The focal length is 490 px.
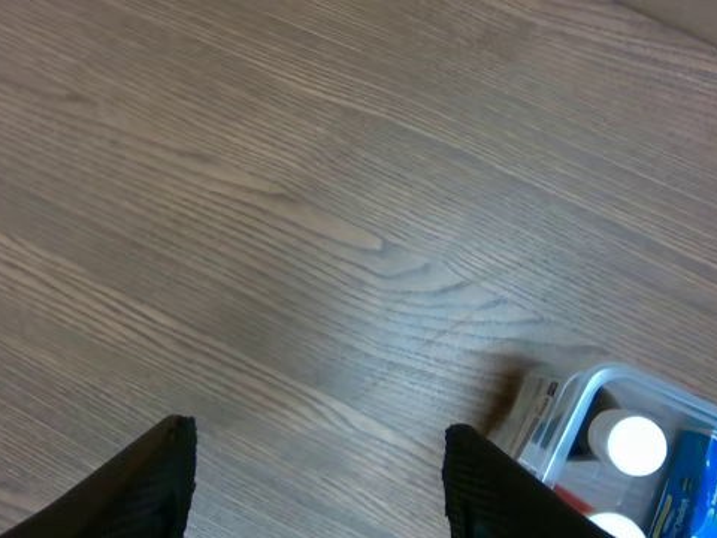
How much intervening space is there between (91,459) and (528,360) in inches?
13.05

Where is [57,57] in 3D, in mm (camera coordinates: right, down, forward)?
(-239, -168, 364)

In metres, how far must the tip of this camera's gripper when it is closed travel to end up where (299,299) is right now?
0.270

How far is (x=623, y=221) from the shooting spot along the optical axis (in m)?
0.389

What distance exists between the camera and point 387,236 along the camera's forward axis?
37.2cm

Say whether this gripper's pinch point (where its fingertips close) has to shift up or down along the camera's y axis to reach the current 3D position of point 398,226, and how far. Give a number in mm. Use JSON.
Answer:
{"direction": "up", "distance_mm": 66}

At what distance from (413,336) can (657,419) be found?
0.632ft

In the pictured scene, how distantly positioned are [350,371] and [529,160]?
0.698 feet

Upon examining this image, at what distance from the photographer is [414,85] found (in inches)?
15.16

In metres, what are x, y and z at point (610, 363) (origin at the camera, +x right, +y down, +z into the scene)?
(0.188, 0.071, 0.378)

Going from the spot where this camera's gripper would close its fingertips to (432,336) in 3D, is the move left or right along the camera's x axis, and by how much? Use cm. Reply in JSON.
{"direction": "right", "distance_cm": 6.3}

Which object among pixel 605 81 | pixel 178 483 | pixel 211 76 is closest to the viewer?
pixel 178 483

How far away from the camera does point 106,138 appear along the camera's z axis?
361 mm

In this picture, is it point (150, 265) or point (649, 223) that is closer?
point (150, 265)

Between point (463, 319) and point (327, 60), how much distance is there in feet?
0.744

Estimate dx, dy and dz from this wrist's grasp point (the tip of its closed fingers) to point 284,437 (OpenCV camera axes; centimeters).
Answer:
(-4.6, 9.0, 25.8)

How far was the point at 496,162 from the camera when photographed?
385 mm

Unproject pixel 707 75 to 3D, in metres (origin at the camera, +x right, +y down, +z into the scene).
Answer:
(0.275, -0.153, 0.405)

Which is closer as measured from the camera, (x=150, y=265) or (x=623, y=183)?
(x=150, y=265)

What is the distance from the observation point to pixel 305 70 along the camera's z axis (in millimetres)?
379

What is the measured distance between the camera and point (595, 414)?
273mm

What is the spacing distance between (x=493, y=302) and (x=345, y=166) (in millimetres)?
152

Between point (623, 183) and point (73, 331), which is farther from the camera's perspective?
point (623, 183)

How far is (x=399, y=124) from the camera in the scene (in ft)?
1.251

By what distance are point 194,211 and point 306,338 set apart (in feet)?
0.422

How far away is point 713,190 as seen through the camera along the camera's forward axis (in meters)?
0.397

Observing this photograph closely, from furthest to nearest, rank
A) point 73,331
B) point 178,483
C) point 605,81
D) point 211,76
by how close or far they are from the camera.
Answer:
point 605,81 → point 211,76 → point 73,331 → point 178,483
